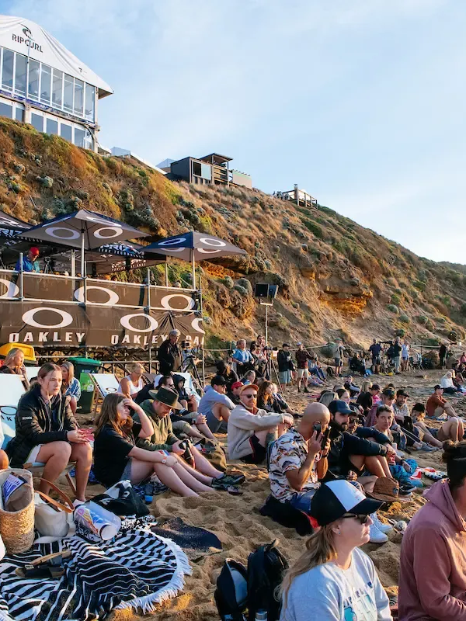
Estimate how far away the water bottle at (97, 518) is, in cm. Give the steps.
Endpoints: (73, 520), (121, 520)
Real size ≈ 32.9 cm
Size in pixels = 121 - 73 = 48 px
Focal length ≈ 540 px
Distance from the camera = focal length × real size / size in pixels = 540 × 32.9 / 48 = 370.1 cm
